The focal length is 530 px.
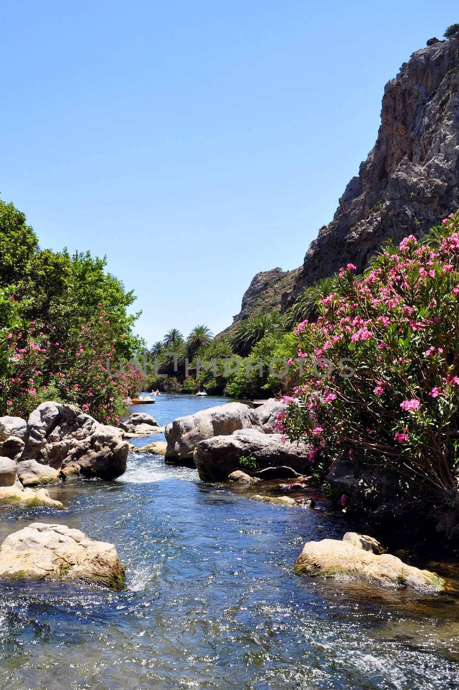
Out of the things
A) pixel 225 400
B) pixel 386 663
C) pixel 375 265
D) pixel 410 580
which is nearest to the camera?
pixel 386 663

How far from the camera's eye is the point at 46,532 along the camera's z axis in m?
8.20

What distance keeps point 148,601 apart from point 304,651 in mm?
2324

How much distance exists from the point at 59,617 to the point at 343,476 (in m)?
8.21

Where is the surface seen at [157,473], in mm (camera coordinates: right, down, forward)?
(-2518, 4546, 18472)

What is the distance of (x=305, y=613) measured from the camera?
670 cm

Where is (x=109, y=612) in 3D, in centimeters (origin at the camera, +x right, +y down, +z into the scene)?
(-151, 339, 656)

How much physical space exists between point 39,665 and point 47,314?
2098cm

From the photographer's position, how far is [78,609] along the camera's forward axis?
6.55m

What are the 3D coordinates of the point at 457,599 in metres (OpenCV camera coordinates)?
(3.17, 3.55, 7.25)

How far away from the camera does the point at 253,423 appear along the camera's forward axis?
21458mm

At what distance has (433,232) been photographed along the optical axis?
482 inches

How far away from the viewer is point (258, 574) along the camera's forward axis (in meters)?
8.28

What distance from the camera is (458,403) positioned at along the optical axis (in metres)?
9.74

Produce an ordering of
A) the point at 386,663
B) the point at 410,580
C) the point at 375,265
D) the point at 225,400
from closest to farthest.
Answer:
1. the point at 386,663
2. the point at 410,580
3. the point at 375,265
4. the point at 225,400

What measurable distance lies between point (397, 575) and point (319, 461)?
7590 millimetres

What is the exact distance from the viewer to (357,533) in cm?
964

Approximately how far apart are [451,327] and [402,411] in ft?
6.23

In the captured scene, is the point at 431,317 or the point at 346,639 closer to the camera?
the point at 346,639

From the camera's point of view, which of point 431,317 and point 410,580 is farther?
point 431,317

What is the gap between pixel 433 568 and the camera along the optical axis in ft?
28.6

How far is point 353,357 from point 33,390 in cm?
1320

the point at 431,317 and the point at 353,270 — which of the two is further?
the point at 353,270
